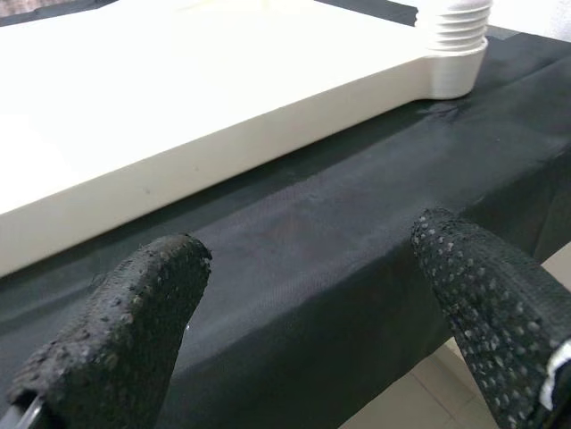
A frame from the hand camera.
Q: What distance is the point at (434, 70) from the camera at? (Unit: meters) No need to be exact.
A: 0.25 m.
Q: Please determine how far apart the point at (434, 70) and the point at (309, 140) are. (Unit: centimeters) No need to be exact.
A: 11 cm.
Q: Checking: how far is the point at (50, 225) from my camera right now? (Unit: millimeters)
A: 167 mm.
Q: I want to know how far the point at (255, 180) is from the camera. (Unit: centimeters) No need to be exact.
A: 22 cm.
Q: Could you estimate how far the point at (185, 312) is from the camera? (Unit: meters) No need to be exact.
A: 0.09 m.
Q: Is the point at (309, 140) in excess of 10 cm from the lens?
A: Yes.
